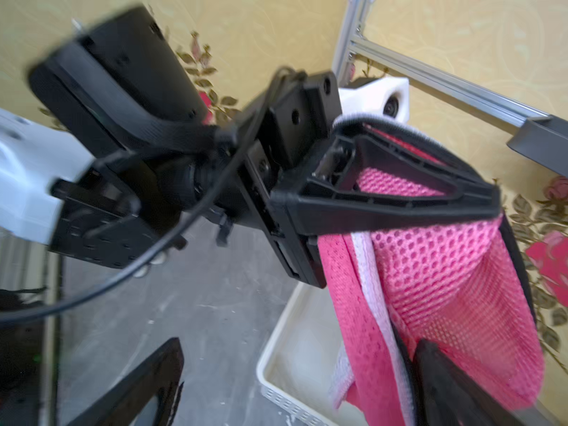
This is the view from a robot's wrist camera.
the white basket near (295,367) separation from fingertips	39.4 cm
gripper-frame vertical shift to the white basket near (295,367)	down 33.5 cm
